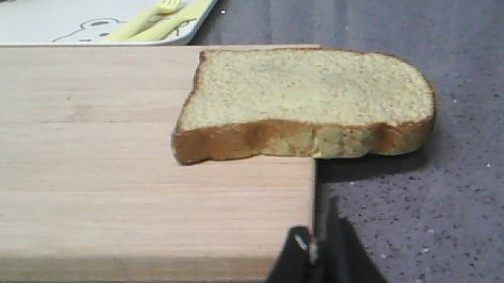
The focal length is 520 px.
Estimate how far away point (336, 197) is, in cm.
26.0
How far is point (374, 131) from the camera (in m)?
0.265
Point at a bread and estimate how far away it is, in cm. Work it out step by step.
Location: (306, 103)
Edges: (182, 106), (433, 98)
Size in pixels = √((433 − 182)² + (106 − 98)²) = 251 px
Real size ≈ 14.0 cm
Distance = focal length × real size ÷ size in pixels = 520 × 14.0 ÷ 251 = 29.0 cm
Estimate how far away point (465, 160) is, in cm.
29.3
